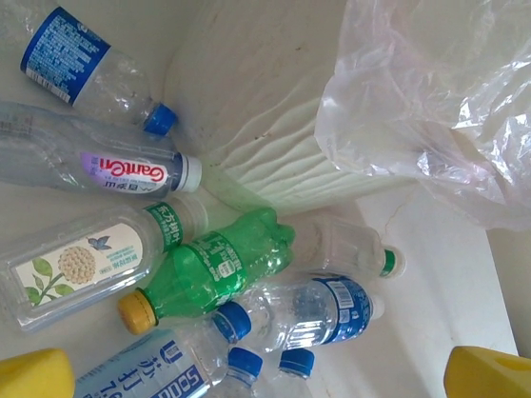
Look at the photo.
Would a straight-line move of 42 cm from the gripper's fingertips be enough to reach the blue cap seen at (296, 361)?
Yep
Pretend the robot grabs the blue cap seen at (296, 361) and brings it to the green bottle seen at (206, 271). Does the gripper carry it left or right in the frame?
Left
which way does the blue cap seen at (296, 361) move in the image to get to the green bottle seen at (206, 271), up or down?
Up
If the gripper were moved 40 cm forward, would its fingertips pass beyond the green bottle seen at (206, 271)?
Yep
